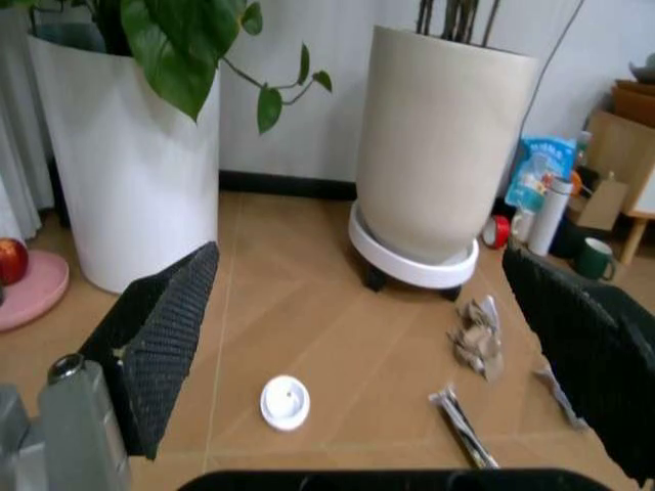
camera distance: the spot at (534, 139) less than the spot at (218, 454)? no
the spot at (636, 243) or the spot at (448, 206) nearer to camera the spot at (448, 206)
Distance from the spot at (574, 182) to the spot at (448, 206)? 813 mm
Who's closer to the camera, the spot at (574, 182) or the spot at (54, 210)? the spot at (54, 210)
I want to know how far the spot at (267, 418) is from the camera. 614 mm
